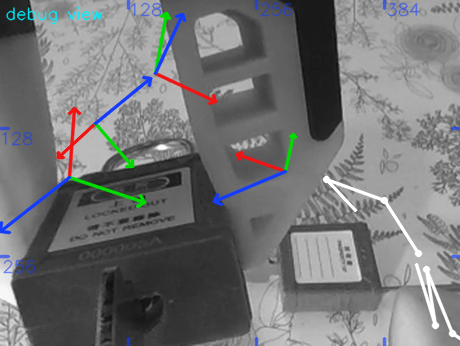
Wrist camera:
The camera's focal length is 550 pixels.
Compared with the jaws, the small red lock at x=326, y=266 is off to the right.
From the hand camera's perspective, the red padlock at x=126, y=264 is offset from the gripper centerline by 1.1 cm up.
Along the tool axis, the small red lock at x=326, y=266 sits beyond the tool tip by 13.2 cm.
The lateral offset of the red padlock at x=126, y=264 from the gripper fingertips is 1.0 cm to the left.
